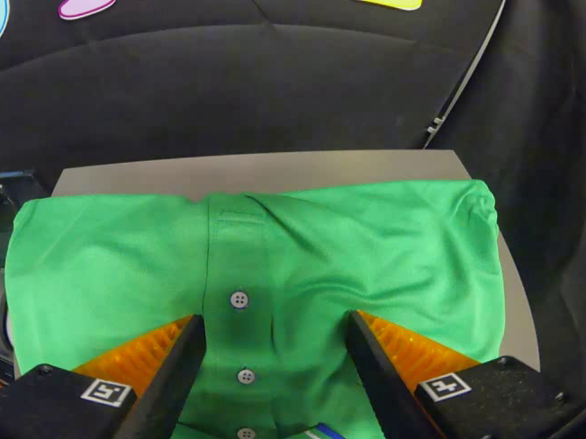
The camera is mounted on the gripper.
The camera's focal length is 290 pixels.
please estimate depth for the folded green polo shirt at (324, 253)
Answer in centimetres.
16.4 centimeters.

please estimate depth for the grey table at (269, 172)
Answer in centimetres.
23.6 centimeters.

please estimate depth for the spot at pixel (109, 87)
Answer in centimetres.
43.2 centimeters.

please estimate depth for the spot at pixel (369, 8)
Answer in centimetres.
38.2 centimeters.

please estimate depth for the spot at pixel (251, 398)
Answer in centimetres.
11.9 centimeters.

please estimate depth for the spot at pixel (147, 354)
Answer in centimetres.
9.8 centimeters.

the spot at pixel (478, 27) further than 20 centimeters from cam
Yes.

